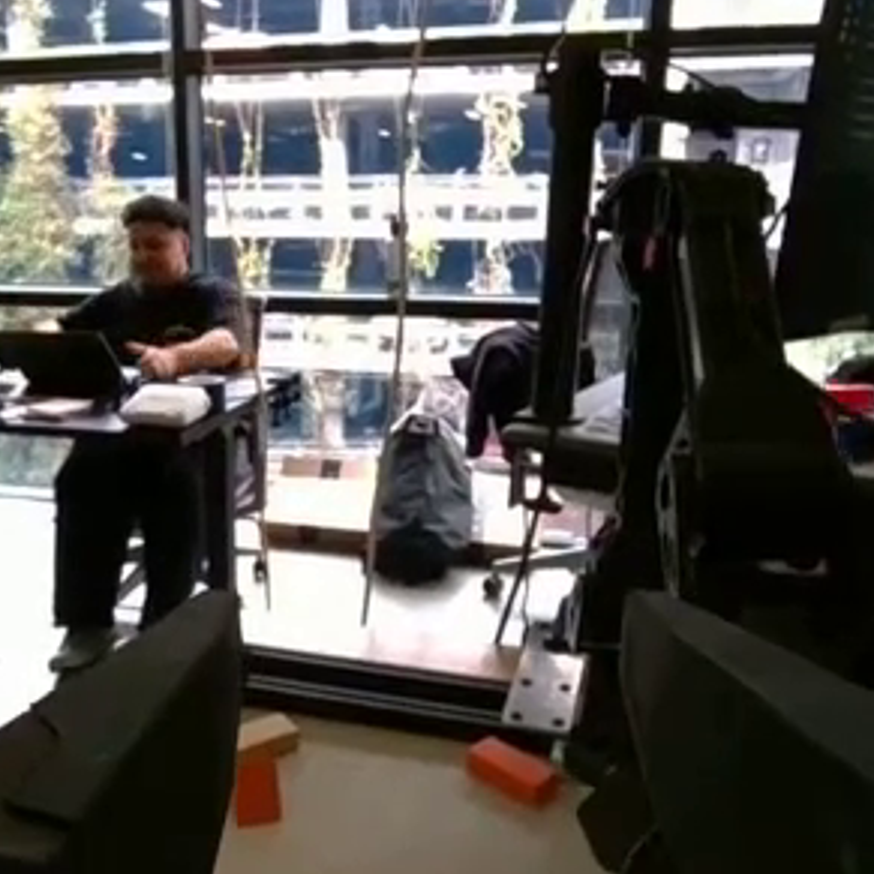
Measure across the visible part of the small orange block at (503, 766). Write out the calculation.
Real span ≈ 6.0 cm
Edges: (473, 751), (554, 792)
Span in the image = sqrt((554 - 473)^2 + (792 - 751)^2) = 91 px
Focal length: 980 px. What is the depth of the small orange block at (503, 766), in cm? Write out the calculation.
Depth = focal length * real span / span in the image = 980 * 6.0 / 91 = 64.6 cm
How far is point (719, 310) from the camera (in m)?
0.459
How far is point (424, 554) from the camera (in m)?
3.173
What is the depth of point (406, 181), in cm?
317.6
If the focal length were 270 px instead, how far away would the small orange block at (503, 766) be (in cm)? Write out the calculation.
Depth = focal length * real span / span in the image = 270 * 6.0 / 91 = 17.8 cm
